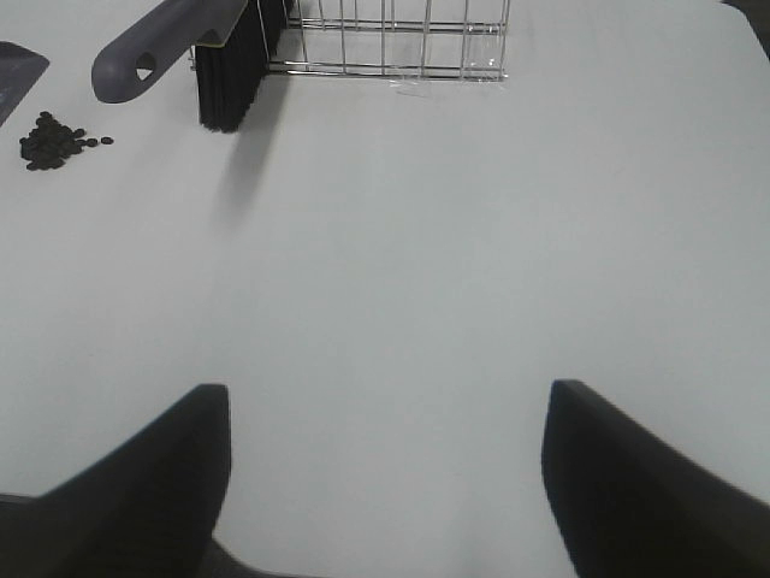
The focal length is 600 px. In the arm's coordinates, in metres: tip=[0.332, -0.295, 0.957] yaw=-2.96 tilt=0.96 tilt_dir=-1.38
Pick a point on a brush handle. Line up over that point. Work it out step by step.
Brush handle: pixel (175, 24)
Going straight down, the gripper lands: below the image
Gap right in the image ≈ -0.133 m
Gap up in the image ≈ 0.312 m
Image right, in the arm's axes = (cos(yaw), sin(yaw)) = (cos(-2.96), sin(-2.96)) = (-0.984, -0.181)
Image up, in the arm's axes = (-sin(yaw), cos(yaw)) = (0.181, -0.984)
Move = gap right · image right + gap up · image up = -0.133 · (-0.984, -0.181) + 0.312 · (0.181, -0.984) = (0.187, -0.283) m
New position = tip + move = (0.332, -0.295) + (0.187, -0.283) = (0.519, -0.578) m
Distance to move = √(0.187² + (-0.283)²) = 0.339 m
Lined up before moving (within 0.02 m)? 0.339 ≥ 0.02, so no
